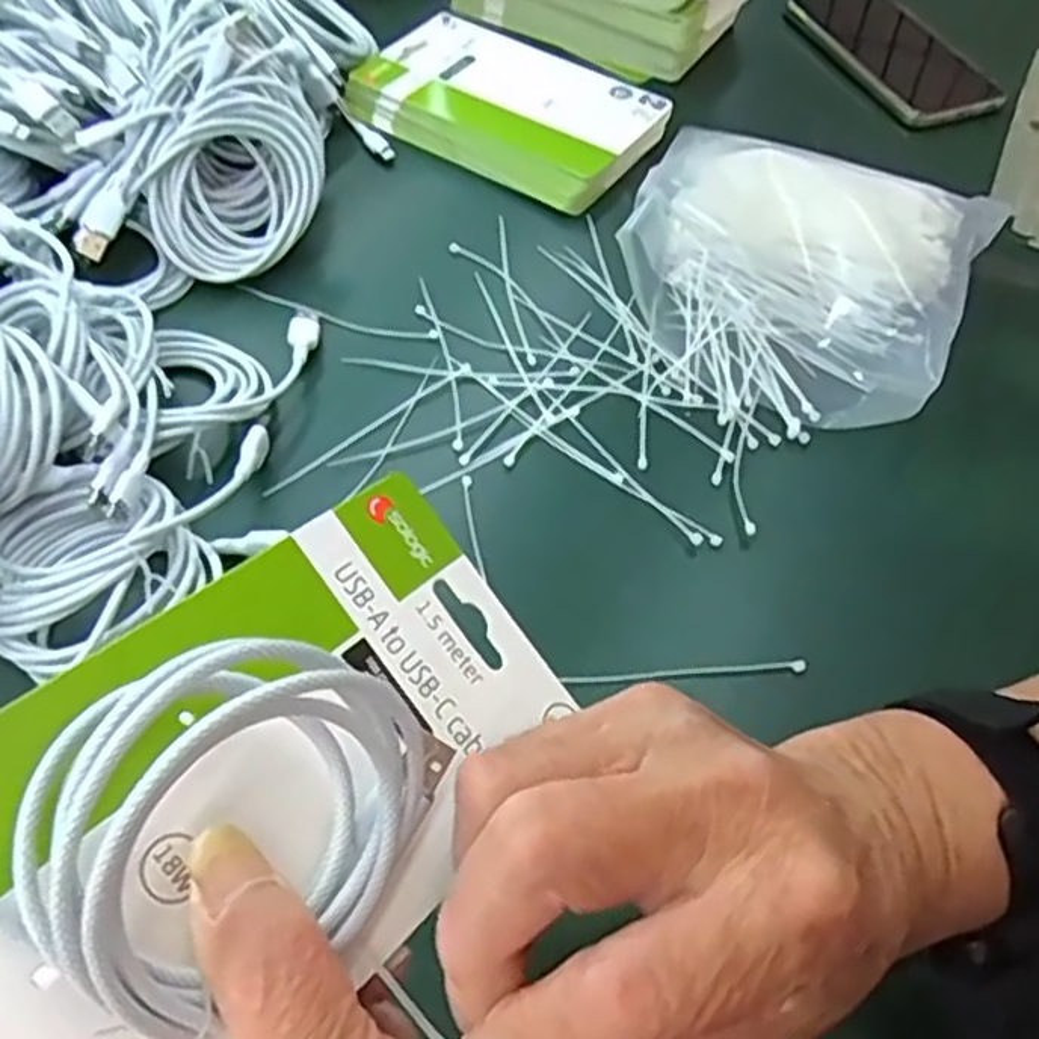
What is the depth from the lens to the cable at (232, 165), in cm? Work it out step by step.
Edge pixels: (231, 76), (231, 282)
Real size across the line of sight ~ 10.8 cm
Apparent size = 282 - 76 = 206 px
Focal length ~ 970 px
Distance from the camera = focal length * real size / apparent size = 970 * 10.8 / 206 = 50.9 cm
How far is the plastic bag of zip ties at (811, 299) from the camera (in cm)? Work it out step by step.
Edge pixels: (616, 238), (959, 330)
Real size across the line of sight ~ 18.6 cm
Apparent size = sqrt((959 - 616)**2 + (330 - 238)**2) = 355 px
Distance from the camera = focal length * real size / apparent size = 970 * 18.6 / 355 = 50.8 cm
